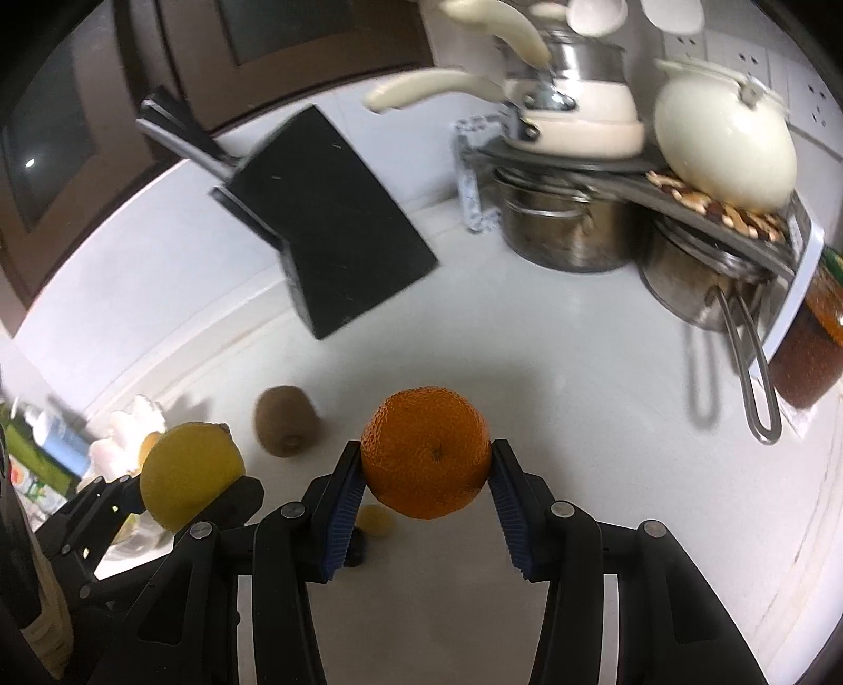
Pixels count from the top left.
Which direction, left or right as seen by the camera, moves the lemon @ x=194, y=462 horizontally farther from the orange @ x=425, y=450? Left.
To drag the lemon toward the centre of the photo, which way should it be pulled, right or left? Right.
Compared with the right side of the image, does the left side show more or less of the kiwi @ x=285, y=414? More.
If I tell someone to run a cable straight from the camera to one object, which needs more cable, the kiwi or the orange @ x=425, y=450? The kiwi.
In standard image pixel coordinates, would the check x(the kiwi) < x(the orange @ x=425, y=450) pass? Yes.
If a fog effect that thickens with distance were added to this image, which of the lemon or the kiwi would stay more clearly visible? The lemon.
